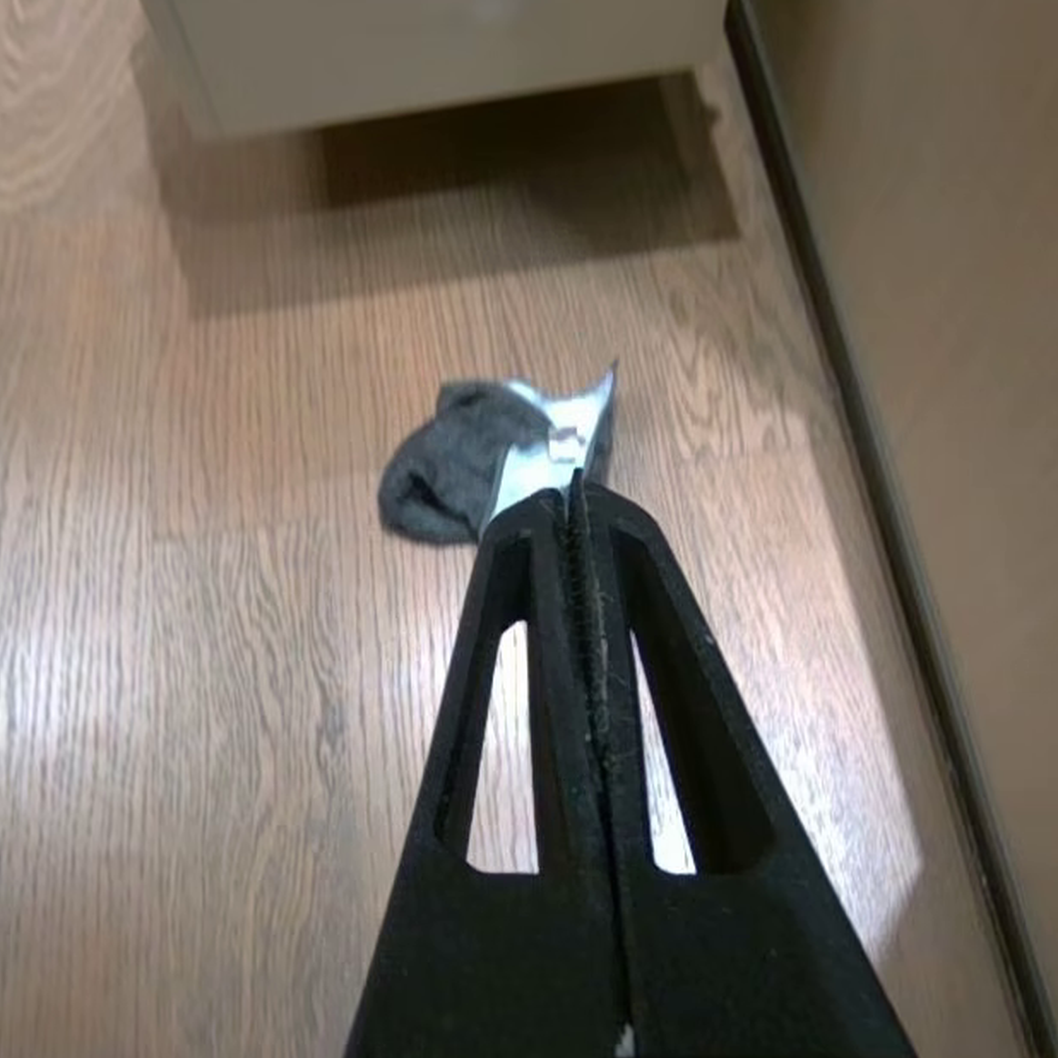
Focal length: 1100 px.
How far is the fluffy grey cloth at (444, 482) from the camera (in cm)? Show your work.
True size ≈ 12.0 cm
Endpoints: (409, 536), (506, 389)
Size in pixels = √((506 - 409)² + (536 - 389)²) = 176 px
Distance from the camera = focal length × true size / size in pixels = 1100 × 12.0 / 176 = 75.0 cm
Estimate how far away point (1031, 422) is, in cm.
52.7
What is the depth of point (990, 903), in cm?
64.7
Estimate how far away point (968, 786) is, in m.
0.658
